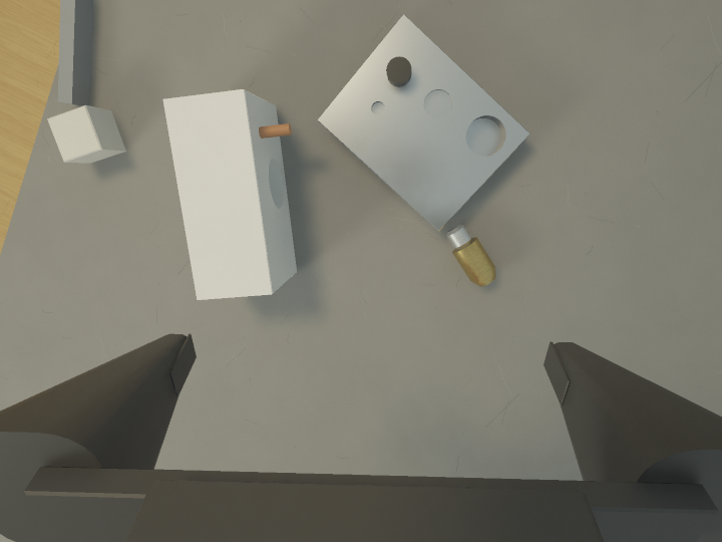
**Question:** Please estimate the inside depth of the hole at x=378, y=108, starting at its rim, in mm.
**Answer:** around 5 mm

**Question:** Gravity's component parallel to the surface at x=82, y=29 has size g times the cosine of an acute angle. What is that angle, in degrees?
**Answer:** around 0°

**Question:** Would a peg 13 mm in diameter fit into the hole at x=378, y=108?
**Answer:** nope

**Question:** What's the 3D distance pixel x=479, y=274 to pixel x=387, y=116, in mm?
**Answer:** around 120 mm

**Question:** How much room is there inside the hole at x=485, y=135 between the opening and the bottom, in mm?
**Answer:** around 15 mm

